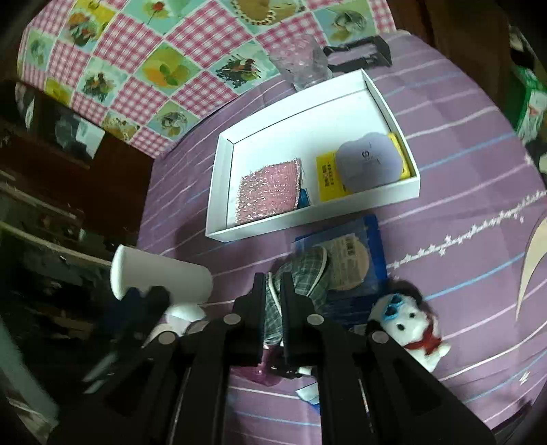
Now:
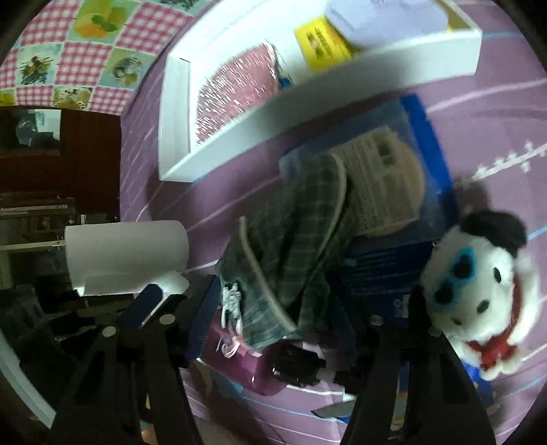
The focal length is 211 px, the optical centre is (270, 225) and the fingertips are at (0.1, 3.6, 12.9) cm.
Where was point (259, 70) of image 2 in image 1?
[289, 182]
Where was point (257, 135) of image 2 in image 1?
[281, 226]
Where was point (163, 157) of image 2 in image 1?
[210, 221]
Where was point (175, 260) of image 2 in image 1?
[199, 295]
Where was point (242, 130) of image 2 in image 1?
[272, 222]
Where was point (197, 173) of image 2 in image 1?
[232, 238]
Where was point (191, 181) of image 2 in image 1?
[224, 242]
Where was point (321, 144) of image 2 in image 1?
[317, 239]
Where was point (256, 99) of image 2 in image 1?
[284, 202]
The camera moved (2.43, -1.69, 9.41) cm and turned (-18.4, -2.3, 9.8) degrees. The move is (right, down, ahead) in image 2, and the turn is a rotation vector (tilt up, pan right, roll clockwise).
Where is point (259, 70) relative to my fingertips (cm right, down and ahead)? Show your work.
Match in image 1: (289, 182)
Lens distortion: too large to triangulate
Depth by eye: about 12.8 cm
Right of the camera: about -0.9 cm
Down from the camera: about -11.8 cm
From the fingertips = (right, down, depth) - fingertips = (-0.9, -11.8, 12.8) - (0.1, 3.6, 12.9) = (-1.0, -15.4, -0.1) cm
Between the fingers? no
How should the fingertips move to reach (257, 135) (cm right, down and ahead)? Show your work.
Match in image 1: (281, 226)
Lens distortion: small
Without the rotation = (281, 226) rotated by (18.4, 2.3, -9.8) degrees = (284, 153)
Shift in x = 284 - 257 = 27 px
Pixels from centre = 284 - 270 = 14 px
Depth = (focal length * move right - pixels from centre * move ahead) / shift = (211 * 2.43 - 14 * 9.41) / 27 = (512.73 - 131.74) / 27 = 380.99 / 27 = 14.1 cm
Right of the camera: about -1.0 cm
Down from the camera: about -6.5 cm
From the fingertips = (right, down, depth) - fingertips = (-1.0, -6.5, 14.1) - (0.1, 3.6, 12.9) = (-1.1, -10.1, 1.2) cm
Between the fingers? no
